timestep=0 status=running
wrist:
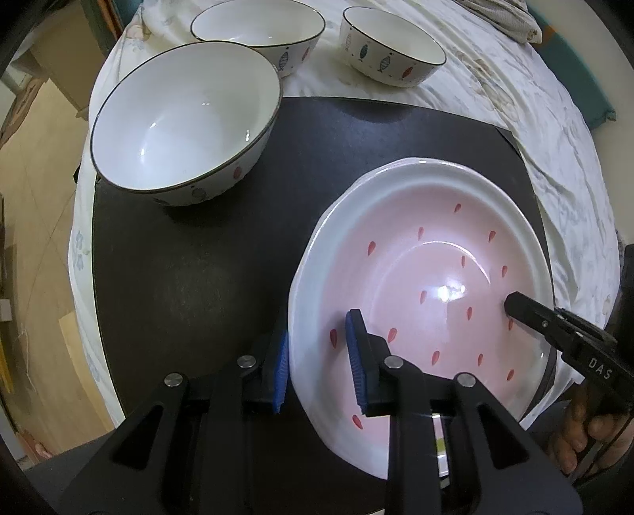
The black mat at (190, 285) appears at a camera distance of 137 mm.
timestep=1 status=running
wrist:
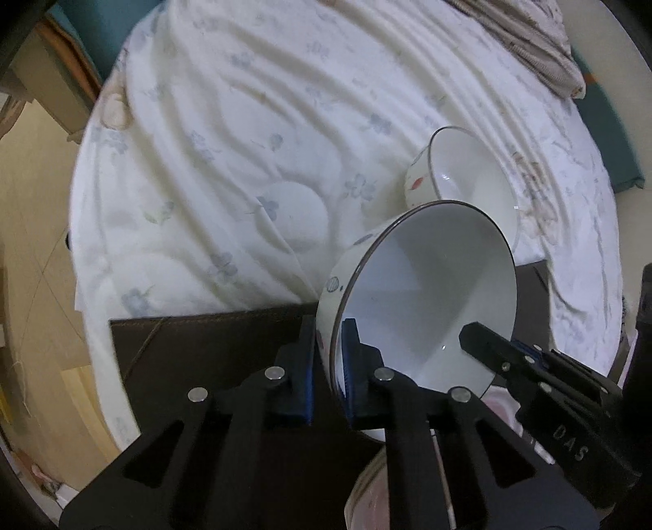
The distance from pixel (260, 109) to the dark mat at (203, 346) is 182 mm.
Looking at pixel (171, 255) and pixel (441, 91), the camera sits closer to pixel (171, 255).
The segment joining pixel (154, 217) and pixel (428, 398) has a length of 184 mm.
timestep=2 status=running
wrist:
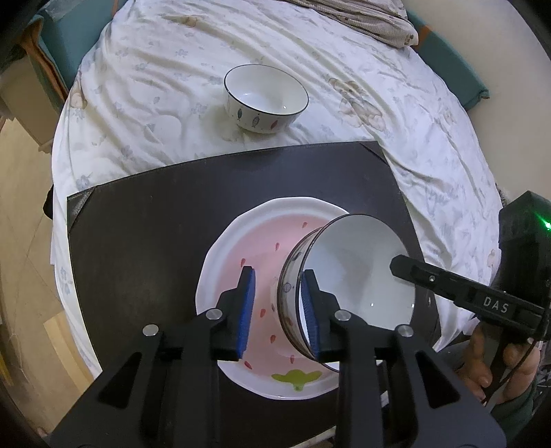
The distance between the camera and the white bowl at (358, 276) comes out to 146 mm.
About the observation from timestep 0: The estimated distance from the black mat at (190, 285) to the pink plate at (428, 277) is 152 mm.
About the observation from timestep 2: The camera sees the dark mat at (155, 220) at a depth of 197 mm.
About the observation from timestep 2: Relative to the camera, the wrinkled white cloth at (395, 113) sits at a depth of 356 mm.
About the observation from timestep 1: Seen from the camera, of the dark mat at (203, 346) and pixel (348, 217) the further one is pixel (348, 217).
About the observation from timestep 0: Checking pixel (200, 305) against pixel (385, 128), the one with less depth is pixel (200, 305).
